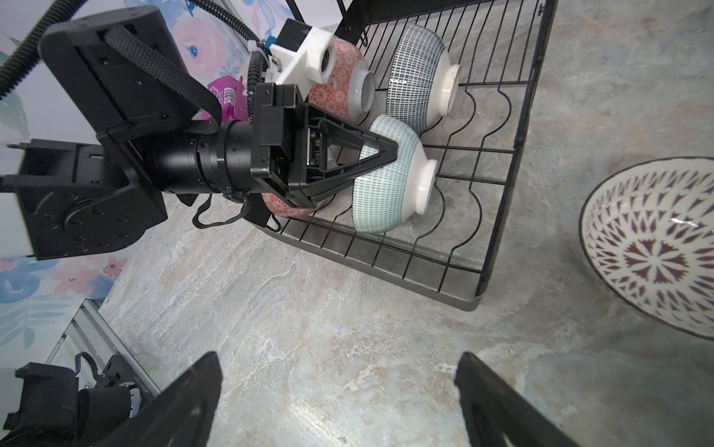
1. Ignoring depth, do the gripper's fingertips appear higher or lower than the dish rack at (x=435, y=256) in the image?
lower
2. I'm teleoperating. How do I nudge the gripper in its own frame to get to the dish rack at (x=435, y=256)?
10.3 cm to the right, then 6.8 cm down, then 17.3 cm forward
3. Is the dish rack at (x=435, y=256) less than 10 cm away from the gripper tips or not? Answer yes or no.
no
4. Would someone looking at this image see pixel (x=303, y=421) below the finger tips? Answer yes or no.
yes
